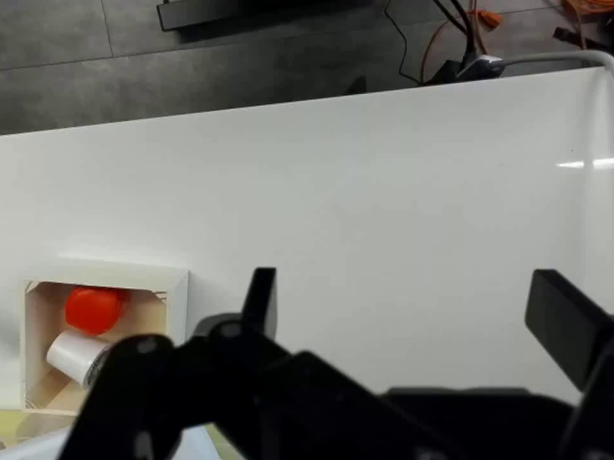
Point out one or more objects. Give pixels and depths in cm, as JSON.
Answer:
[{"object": "white cylinder", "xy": [74, 356], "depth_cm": 44.5}, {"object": "white counter", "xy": [380, 192], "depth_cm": 46.0}, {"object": "orange ball", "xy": [94, 310], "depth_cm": 43.2}, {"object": "wooden box", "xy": [178, 307], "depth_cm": 43.7}]

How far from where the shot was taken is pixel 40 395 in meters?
0.45

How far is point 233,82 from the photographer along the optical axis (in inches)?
49.65

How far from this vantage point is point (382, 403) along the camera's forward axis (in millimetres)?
83

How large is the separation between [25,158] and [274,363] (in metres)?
0.45

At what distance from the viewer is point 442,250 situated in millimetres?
472

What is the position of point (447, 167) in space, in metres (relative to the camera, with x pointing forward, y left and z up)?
(0.455, -0.136, 0.061)

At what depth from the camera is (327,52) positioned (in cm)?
125.2

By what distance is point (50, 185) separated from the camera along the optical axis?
45.6cm

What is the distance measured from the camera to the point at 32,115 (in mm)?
1277

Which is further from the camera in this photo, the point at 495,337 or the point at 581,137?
the point at 495,337

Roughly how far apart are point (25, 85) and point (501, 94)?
1273 mm

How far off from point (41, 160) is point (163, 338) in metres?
0.41

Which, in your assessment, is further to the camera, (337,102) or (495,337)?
(495,337)

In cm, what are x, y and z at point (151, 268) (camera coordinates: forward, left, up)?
(46.7, 15.4, -3.8)

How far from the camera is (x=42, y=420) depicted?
45.4 centimetres

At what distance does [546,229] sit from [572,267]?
50mm

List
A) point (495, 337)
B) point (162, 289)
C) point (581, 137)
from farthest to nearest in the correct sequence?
point (495, 337) > point (581, 137) > point (162, 289)
